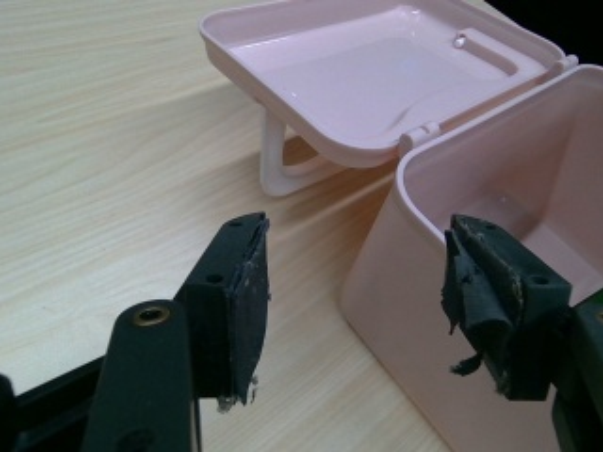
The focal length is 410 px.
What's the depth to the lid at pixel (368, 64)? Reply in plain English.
About 28.4 cm.
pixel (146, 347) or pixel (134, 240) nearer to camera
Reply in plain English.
Pixel (146, 347) is closer.
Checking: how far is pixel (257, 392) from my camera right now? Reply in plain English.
Its depth is about 23.5 cm.
